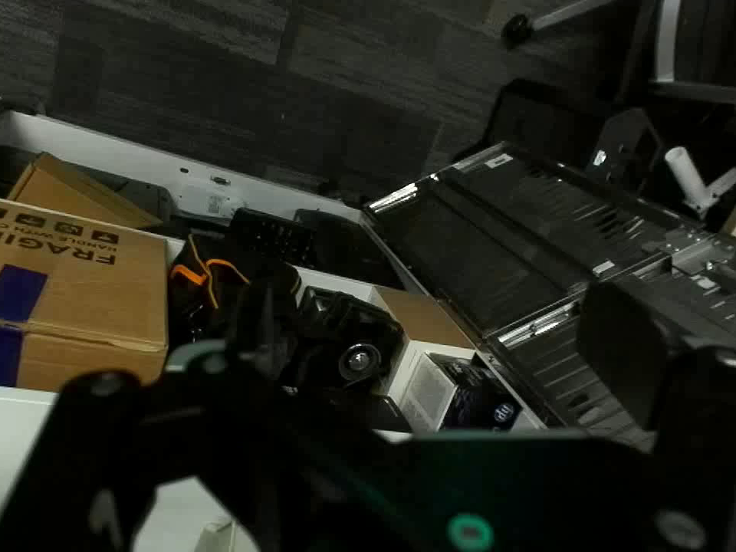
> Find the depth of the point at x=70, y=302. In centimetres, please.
60.3 cm.
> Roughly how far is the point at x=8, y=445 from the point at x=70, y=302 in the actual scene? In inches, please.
6.6 in.
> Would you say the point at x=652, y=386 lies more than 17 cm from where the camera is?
No.
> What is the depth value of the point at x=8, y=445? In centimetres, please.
49.3 cm.
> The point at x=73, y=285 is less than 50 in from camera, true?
Yes.
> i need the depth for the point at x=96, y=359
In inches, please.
22.9 in.
